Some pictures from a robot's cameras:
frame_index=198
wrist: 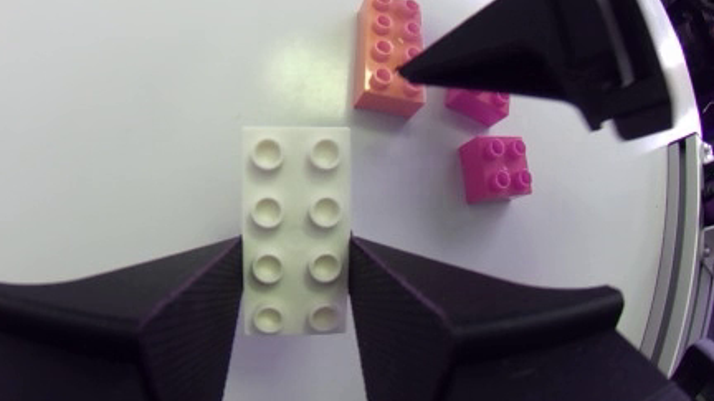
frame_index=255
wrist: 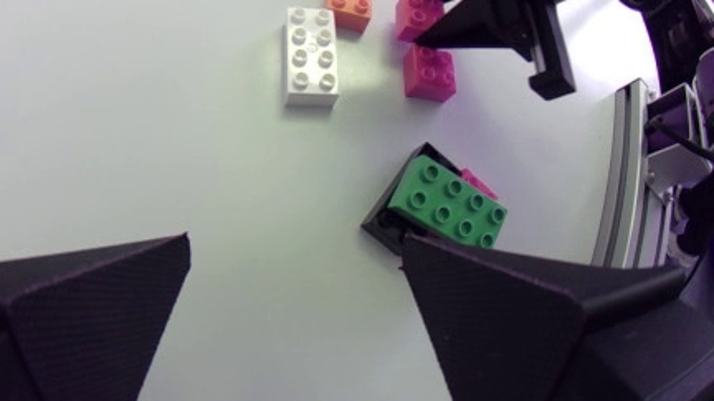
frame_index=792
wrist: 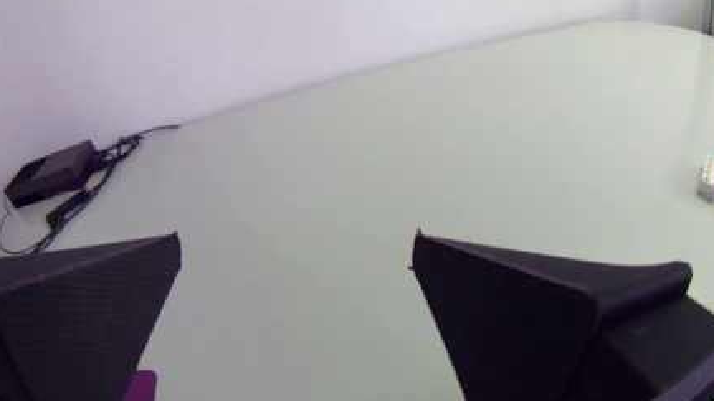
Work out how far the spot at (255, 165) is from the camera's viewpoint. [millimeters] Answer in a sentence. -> The spot at (255, 165) has a depth from the camera of 556 millimetres.
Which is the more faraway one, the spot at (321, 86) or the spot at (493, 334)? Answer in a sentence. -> Depth comparison of the spot at (321, 86) and the spot at (493, 334): the farther is the spot at (321, 86).
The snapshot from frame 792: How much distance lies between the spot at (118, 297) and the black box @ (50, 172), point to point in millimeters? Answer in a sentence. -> A string stretched from the spot at (118, 297) to the black box @ (50, 172) would measure 766 millimetres.
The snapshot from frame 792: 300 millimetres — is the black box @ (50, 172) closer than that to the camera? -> no
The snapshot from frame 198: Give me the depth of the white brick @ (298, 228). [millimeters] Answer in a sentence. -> The white brick @ (298, 228) sits 110 millimetres from the camera.
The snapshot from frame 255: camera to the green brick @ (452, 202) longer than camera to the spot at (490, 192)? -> no
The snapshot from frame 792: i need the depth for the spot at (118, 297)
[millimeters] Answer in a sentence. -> The spot at (118, 297) lies at roughly 68 millimetres from the camera.
